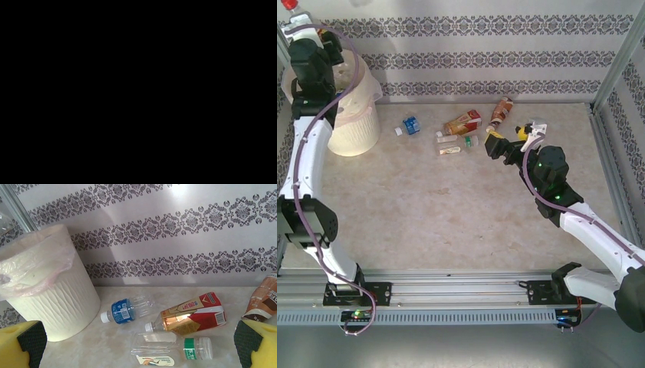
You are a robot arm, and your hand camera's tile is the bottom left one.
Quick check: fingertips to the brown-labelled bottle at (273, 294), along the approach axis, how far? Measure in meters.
around 0.257 meters
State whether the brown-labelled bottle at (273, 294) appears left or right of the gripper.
right
